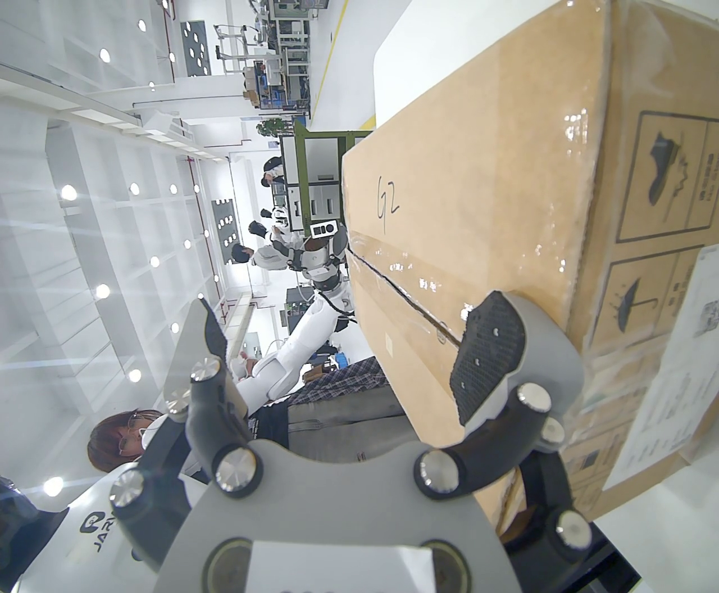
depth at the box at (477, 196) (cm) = 10
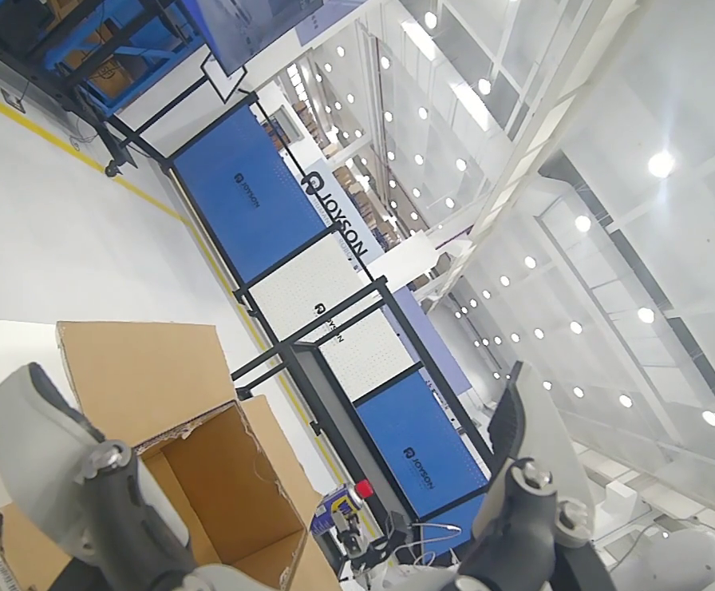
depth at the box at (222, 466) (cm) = 55
